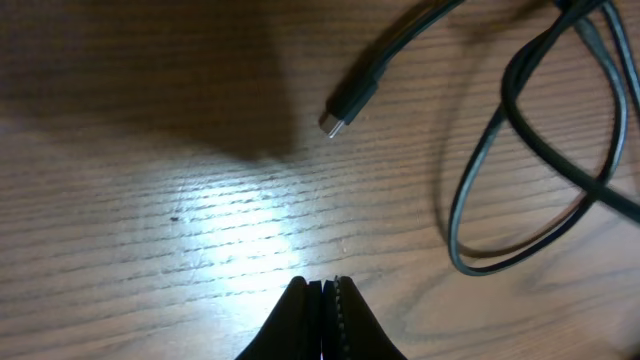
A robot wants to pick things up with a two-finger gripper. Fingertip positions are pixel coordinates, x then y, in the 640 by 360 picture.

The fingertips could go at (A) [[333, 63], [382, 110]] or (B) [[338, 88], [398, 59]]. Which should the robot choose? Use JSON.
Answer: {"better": "A", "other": "slips"}

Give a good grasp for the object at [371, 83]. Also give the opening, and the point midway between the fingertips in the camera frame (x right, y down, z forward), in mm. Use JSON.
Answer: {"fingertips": [[325, 62], [386, 111]], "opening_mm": 31, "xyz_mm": [13, -34, 118]}

